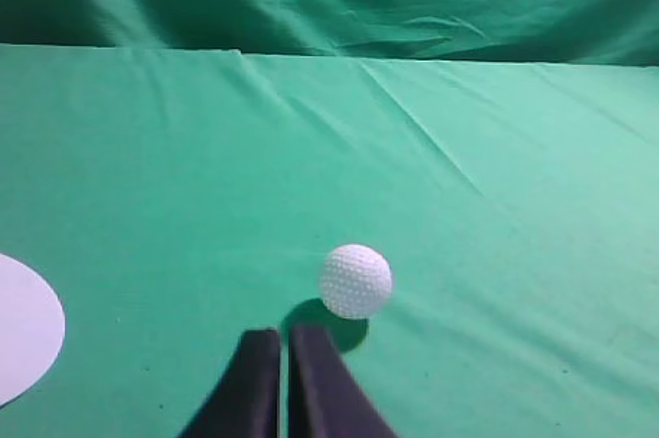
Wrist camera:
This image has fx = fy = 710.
Query: Edge to edge, how wide is the ball seen at (x=355, y=284)? Report lengths in inches.
Result: 1.5 in
